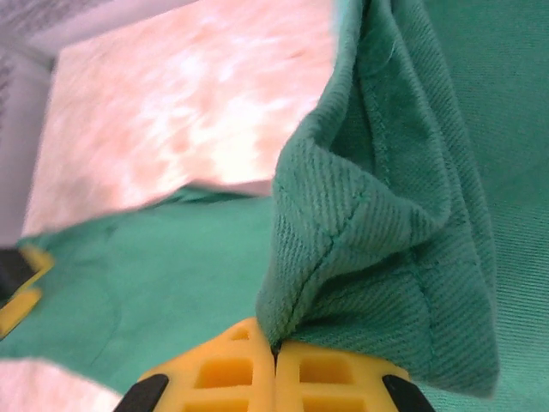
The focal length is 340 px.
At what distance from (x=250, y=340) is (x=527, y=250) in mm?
233

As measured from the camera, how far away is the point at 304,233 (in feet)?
0.245

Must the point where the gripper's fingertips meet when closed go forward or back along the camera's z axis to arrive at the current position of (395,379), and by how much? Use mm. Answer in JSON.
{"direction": "back", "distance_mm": 32}

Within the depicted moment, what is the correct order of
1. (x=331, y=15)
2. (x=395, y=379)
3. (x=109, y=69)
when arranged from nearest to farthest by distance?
(x=395, y=379), (x=331, y=15), (x=109, y=69)

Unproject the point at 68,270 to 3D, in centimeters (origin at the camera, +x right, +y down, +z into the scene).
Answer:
(-30.1, 8.9, 48.7)

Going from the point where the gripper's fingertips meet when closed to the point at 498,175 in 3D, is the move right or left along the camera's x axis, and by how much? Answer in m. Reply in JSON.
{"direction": "right", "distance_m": 0.161}

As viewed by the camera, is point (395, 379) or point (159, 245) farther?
point (159, 245)

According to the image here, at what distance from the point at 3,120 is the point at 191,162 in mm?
461

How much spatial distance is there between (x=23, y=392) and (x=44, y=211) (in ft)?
0.916

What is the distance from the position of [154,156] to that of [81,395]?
0.332 meters

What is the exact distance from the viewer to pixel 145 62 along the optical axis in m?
0.487

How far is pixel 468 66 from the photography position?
0.859 ft

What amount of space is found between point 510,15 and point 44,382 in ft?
2.281

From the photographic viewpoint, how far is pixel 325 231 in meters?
0.072

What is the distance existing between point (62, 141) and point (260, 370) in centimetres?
63.2

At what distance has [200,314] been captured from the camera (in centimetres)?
36.4

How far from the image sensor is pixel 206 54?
0.428 m

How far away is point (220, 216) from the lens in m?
0.375

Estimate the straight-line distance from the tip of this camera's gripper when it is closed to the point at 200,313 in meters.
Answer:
0.294

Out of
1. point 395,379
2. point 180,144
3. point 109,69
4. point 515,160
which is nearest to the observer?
point 395,379

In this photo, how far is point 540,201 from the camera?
23.0cm

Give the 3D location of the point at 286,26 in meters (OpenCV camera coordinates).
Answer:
(0.013, -0.204, 0.373)

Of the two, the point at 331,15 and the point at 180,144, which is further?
the point at 180,144

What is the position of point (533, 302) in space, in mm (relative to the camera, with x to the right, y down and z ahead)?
(172, 61, 221)

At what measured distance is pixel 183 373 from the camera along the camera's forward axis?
6.4cm

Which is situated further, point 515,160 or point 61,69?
point 61,69

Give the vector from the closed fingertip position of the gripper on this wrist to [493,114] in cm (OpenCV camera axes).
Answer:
(16.2, -10.6, 15.5)
